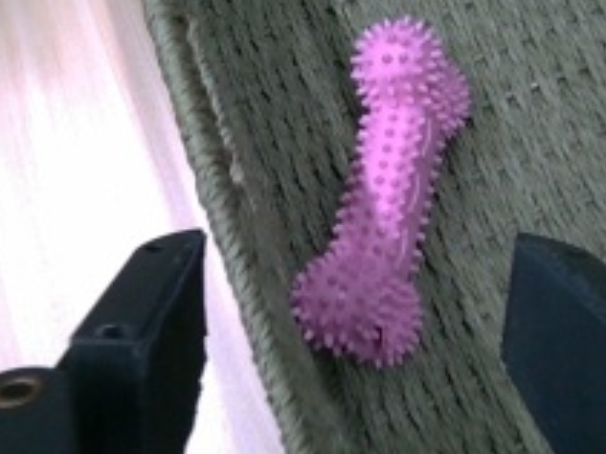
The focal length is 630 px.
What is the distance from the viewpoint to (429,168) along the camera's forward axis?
0.723 feet

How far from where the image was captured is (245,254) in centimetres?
13.9

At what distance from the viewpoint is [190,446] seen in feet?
0.818

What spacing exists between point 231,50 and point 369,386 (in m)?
0.158

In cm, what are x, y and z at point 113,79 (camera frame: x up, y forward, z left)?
(7.1, 29.9, 9.1)

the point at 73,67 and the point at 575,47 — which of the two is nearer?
the point at 575,47

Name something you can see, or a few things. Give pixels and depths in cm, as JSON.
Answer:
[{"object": "spiky pink bone-shaped toy", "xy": [383, 211], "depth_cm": 20.6}]

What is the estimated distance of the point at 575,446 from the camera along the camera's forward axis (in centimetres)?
8.1

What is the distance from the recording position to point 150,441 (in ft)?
0.236

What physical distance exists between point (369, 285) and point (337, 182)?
0.073 m

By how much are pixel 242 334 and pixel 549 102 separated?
0.511 feet

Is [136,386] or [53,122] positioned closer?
[136,386]

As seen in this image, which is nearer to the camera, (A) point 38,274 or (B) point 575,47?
(B) point 575,47

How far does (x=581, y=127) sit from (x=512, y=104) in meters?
0.028

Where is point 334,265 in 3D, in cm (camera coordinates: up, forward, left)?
(-1.2, 19.8, -1.0)

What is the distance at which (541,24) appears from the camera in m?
0.260

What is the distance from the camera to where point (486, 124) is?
9.97 inches

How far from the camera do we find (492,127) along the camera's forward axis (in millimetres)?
253
